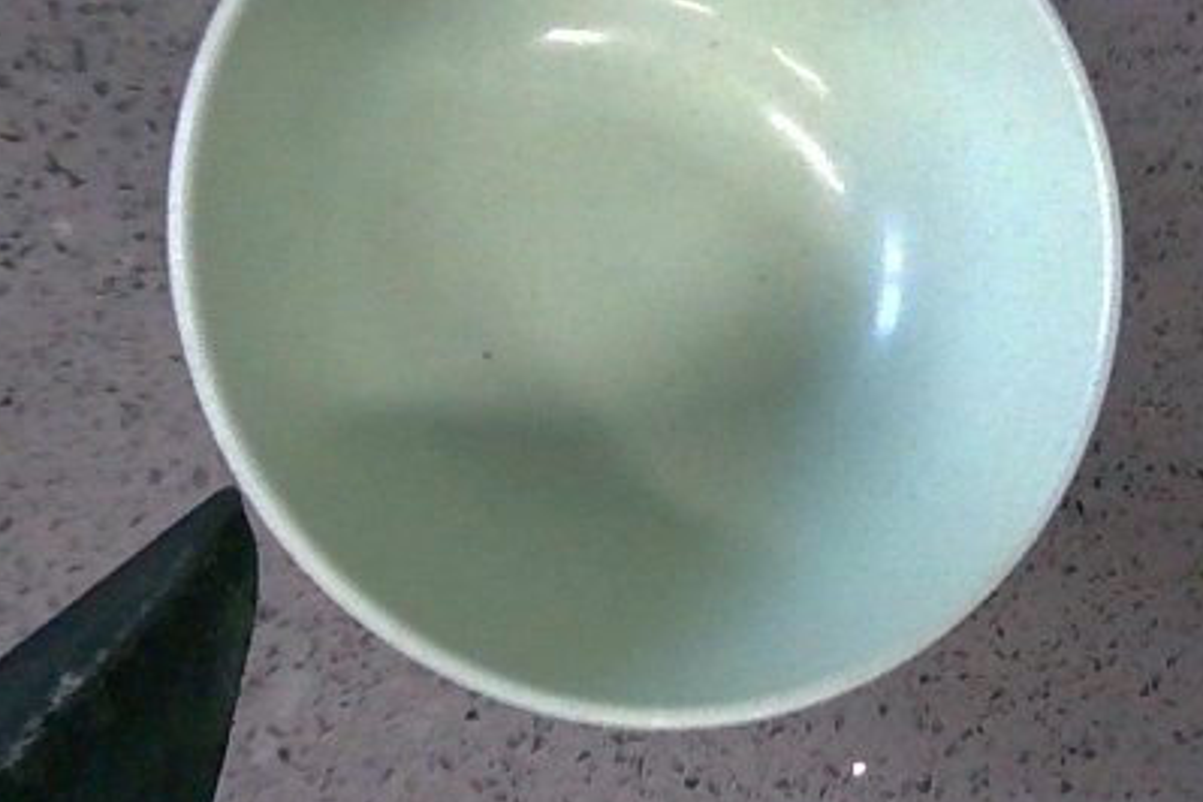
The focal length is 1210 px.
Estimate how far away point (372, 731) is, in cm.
20.1
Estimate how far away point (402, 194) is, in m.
0.190
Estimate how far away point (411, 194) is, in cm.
19.1
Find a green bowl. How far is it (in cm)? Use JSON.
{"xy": [649, 245], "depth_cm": 20.5}
